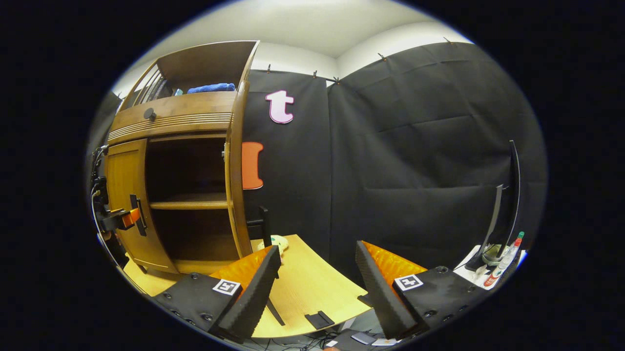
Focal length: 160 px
> Would the spot at x=371, y=130 be farther from the viewpoint than the spot at x=329, y=199? Return a boolean.
False
> From this vantage point, how far off is the spot at x=224, y=121? Reply in plain English.
I'd say 36.0 cm.
> Assess if the spot at x=315, y=259 is at a larger distance from the camera than the spot at x=202, y=95. Return a boolean.
True
> How far are the spot at x=343, y=179 and the spot at x=202, y=95 from each other? Reply in plain English.
Around 100.1 cm.
> What's the depth of the spot at x=343, y=179 in this frame? Reply in plain English.
Roughly 109.5 cm from the viewpoint.
